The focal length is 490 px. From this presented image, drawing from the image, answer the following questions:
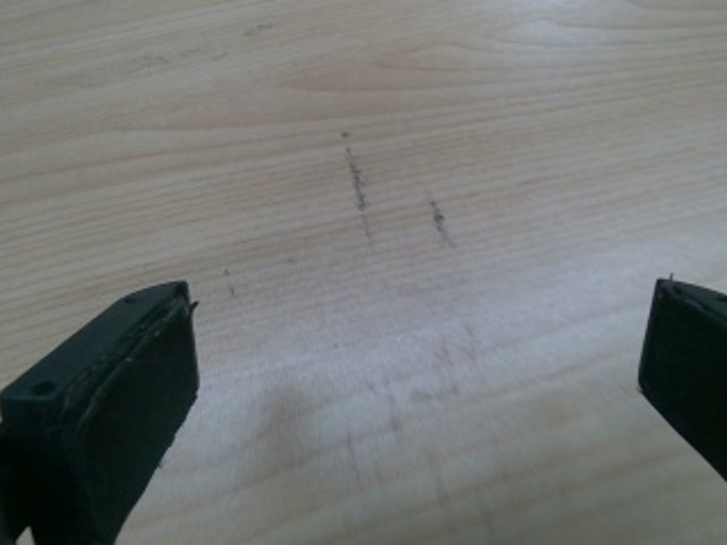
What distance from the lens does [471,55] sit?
0.562ft

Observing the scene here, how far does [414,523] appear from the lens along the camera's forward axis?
119 millimetres

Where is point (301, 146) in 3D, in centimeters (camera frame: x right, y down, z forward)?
(-2.0, -4.1, 16.2)

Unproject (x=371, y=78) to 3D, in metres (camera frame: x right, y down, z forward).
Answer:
(0.003, -0.067, 0.170)

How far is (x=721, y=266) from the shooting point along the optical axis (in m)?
0.138

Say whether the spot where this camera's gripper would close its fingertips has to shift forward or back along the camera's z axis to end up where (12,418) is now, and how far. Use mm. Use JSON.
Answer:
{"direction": "back", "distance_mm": 56}

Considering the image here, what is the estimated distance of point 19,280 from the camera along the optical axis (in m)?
0.149

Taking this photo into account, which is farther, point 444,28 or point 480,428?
point 444,28

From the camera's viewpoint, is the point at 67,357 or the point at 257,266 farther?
the point at 257,266

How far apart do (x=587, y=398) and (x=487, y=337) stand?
29mm

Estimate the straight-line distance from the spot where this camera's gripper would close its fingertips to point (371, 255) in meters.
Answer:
0.036

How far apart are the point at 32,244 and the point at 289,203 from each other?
0.082 meters

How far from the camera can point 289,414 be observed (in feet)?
0.428

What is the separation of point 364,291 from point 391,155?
4.7 centimetres

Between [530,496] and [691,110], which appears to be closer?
[530,496]

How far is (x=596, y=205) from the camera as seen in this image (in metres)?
0.148

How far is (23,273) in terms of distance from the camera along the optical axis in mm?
150

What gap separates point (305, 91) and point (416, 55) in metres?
0.041

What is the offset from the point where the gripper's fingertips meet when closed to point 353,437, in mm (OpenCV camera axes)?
(-12, 35, 14)

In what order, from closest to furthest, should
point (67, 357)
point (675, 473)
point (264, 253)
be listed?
1. point (67, 357)
2. point (675, 473)
3. point (264, 253)

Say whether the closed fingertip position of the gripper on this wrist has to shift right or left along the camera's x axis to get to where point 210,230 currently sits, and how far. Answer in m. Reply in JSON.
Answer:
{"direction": "left", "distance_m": 0.057}

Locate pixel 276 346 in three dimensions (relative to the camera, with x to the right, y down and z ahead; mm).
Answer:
(-24, 21, 138)

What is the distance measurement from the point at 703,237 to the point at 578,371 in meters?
0.056

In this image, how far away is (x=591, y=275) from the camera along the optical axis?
14.0 cm

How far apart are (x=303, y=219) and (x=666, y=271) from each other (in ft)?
0.349

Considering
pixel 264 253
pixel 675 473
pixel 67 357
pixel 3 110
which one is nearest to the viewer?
pixel 67 357

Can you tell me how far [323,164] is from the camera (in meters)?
0.158
